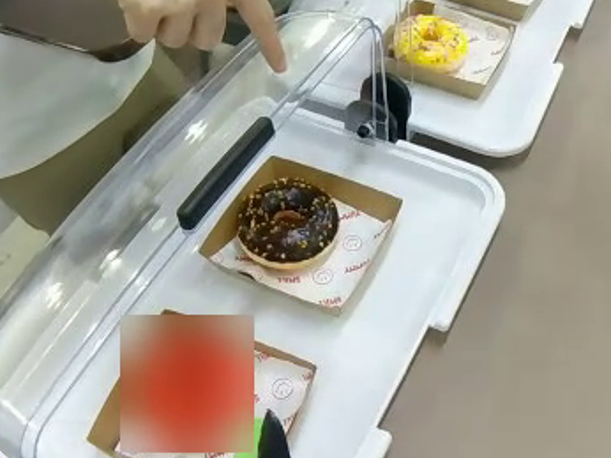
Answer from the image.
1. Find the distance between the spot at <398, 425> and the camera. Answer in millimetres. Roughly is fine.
approximately 483 mm
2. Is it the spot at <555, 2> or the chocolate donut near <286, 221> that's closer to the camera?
the chocolate donut near <286, 221>
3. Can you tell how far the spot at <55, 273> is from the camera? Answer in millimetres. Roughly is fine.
approximately 394 mm
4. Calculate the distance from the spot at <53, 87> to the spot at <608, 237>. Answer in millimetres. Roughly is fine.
approximately 593 mm
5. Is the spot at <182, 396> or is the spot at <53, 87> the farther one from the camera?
the spot at <53, 87>
